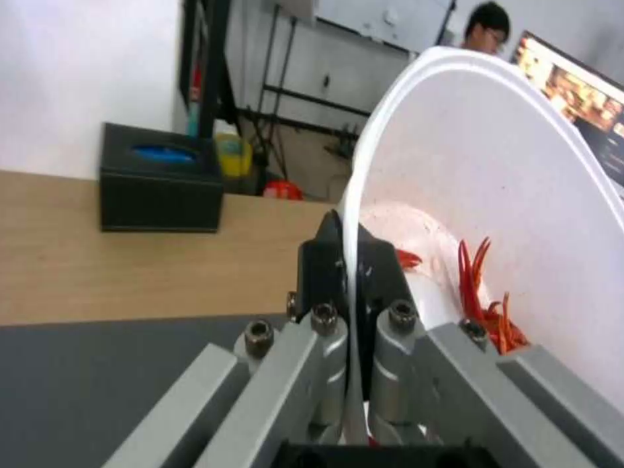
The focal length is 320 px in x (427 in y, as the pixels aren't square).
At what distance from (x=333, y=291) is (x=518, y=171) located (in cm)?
17.6

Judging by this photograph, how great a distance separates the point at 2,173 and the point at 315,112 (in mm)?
2894

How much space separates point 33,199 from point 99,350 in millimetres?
275

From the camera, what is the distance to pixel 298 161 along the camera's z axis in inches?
112.12

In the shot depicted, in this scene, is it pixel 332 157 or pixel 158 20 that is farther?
pixel 332 157

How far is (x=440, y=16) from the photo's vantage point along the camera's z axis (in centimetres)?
308.3

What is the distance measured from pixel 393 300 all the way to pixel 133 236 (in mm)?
568

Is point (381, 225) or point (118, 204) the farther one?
point (118, 204)

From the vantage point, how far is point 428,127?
0.199 metres

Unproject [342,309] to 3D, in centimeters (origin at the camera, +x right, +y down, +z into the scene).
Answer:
(1.0, 1.8, 10.1)

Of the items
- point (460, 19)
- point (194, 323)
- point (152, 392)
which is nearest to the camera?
point (152, 392)

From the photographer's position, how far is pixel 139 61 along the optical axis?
54.8 centimetres

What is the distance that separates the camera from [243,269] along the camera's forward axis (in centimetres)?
60.3

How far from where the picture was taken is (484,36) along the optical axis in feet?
6.170

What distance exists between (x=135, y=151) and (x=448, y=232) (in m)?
0.526

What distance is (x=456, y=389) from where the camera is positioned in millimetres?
75

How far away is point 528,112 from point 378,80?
3410 mm

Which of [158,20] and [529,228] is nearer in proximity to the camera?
[529,228]

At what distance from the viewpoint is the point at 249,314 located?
54.3cm

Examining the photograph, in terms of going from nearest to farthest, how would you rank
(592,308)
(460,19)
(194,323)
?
(592,308)
(194,323)
(460,19)

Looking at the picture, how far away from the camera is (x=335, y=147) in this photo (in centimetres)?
327.5

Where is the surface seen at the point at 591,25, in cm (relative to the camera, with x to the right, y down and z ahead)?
(304.2, -169.8, 347.0)

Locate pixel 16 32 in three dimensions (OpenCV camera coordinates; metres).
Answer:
(-0.437, -0.223, 0.473)
